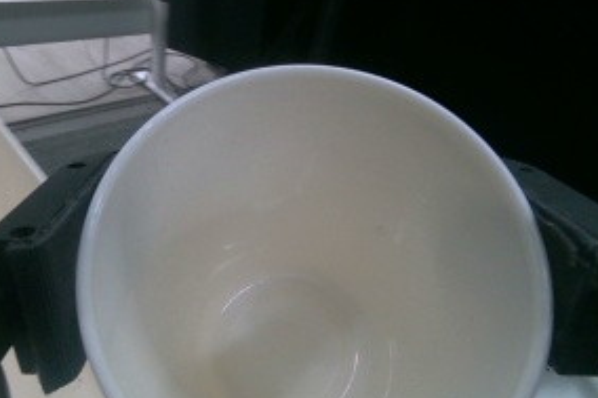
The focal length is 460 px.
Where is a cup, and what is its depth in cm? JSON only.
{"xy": [312, 276], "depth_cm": 12.2}
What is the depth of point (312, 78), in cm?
9.4
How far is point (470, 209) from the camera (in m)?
0.090
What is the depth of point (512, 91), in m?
1.050
